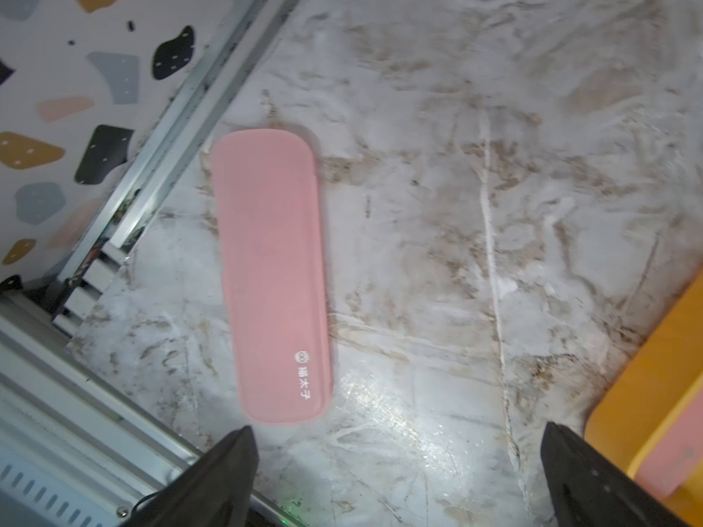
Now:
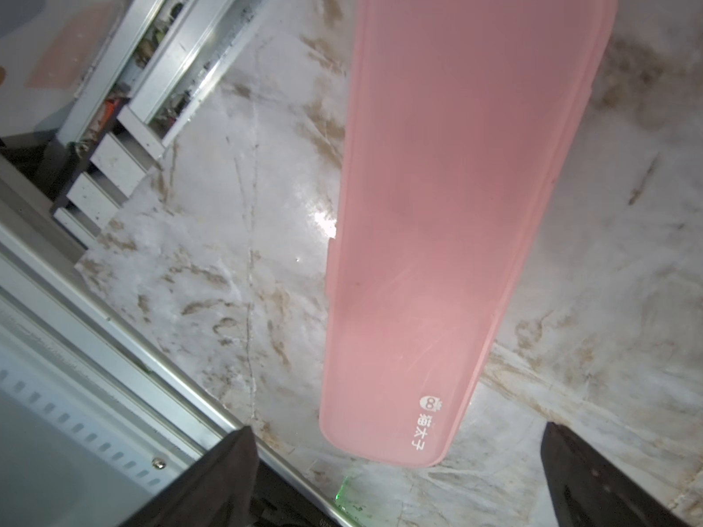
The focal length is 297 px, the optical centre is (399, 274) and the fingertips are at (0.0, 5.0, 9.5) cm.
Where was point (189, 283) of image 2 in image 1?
[145, 333]
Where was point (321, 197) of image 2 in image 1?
[218, 256]
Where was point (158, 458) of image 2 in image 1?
[122, 506]
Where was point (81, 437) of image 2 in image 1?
[53, 509]
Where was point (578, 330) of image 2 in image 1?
[379, 290]
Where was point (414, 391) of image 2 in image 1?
[291, 352]
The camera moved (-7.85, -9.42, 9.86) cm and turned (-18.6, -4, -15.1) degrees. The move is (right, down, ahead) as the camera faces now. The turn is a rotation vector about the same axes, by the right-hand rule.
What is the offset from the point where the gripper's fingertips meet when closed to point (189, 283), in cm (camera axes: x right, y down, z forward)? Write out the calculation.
In image 1: (145, 333)
Lens distortion: small
With the camera's turn undone = (145, 333) rotated by (18.6, 4, 15.1) degrees = (180, 173)
Parallax in y = 173 − 283 = -110 px
Pixels from centre = 173 − 274 = -101 px
Depth = (focal length × move down − pixels from centre × move ahead) / parallax = (297 × (-9.42) − (-101) × 9.86) / (-110) = (-2797.74 − (-995.86)) / (-110) = -1801.88 / (-110) = 16.4 cm
Right of the camera = (x − centre x) × depth / focal length = (189 − 399) × 16.4 / 297 = -11.6 cm
Down from the camera = (y − centre y) × depth / focal length = (283 − 274) × 16.4 / 297 = 0.5 cm
From the fingertips = (right, down, depth) − fingertips = (-11.6, 0.5, 16.4) − (0.0, 5.0, 9.5) = (-11.6, -4.5, 6.9) cm
Is that point where the fingertips would close? no
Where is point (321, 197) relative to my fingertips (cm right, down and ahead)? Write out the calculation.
In image 1: (218, 256)
Lens distortion: small
With the camera's turn undone = (218, 256) rotated by (18.6, 4, 15.1) degrees = (253, 109)
Parallax in y = 109 − 197 = -88 px
Pixels from centre = 109 − 274 = -165 px
Depth = (focal length × move down − pixels from centre × move ahead) / parallax = (297 × (-9.42) − (-165) × 9.86) / (-88) = (-2797.74 − (-1626.9)) / (-88) = -1170.84 / (-88) = 13.3 cm
Right of the camera ≈ -3.5 cm
Down from the camera ≈ -3.2 cm
From the fingertips = (right, down, depth) − fingertips = (-3.5, -3.2, 13.3) − (0.0, 5.0, 9.5) = (-3.5, -8.2, 3.8) cm
Is that point where the fingertips would close? no
